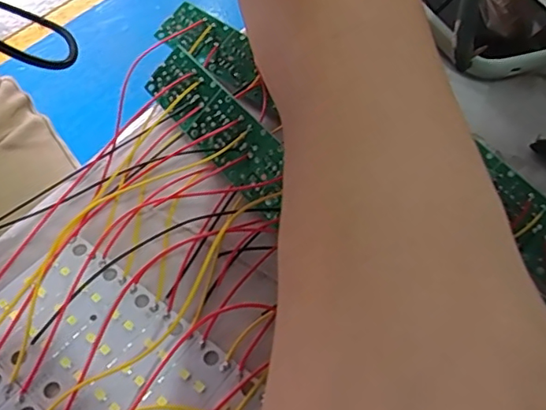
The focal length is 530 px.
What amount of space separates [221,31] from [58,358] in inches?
6.36

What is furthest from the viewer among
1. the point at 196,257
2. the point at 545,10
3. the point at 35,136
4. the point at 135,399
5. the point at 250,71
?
the point at 35,136

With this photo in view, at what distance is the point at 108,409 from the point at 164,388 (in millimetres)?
17

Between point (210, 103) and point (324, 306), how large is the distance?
14.3 centimetres

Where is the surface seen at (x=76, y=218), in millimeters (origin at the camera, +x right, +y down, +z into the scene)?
(-75, 5, 208)

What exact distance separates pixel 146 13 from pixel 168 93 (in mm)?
1282

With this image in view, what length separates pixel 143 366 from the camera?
0.587 feet

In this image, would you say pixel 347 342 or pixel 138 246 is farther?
pixel 138 246

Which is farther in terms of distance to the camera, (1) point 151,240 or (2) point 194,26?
(2) point 194,26

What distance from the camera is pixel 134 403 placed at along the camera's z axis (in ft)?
0.56

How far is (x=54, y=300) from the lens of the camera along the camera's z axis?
7.48 inches

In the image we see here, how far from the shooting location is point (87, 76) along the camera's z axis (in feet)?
3.95

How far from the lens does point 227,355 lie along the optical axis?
182 mm

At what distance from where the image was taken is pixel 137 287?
19.4 centimetres

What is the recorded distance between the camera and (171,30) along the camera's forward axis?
0.867 ft

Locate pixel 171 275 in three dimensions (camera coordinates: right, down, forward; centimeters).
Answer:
(-3.6, 2.5, 19.7)

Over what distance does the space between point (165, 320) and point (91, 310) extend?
0.085ft

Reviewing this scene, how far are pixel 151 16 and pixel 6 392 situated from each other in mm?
1368

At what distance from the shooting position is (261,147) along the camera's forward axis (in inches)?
8.33

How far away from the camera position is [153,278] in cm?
19.6

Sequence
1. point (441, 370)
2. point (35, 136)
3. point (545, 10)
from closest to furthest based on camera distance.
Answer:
1. point (441, 370)
2. point (545, 10)
3. point (35, 136)

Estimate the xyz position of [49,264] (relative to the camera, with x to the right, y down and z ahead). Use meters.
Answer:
(-0.079, 0.021, 0.196)
